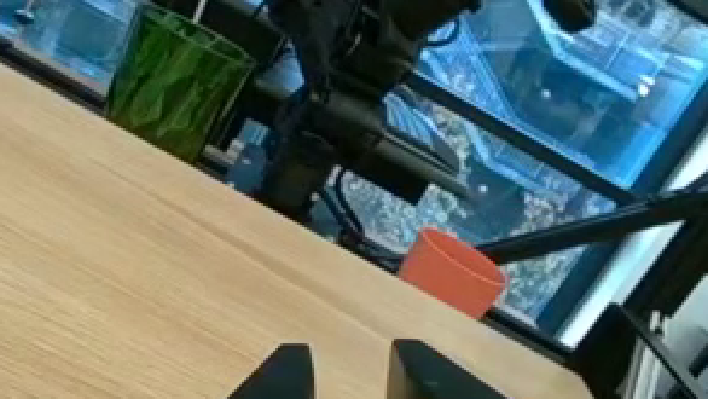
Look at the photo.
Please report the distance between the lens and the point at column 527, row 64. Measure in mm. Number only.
3452

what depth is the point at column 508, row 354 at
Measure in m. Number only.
0.29

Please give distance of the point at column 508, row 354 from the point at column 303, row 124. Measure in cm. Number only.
48

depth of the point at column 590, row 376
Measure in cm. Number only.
82

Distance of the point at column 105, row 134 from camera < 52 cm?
yep

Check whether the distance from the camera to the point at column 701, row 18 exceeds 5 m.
nope

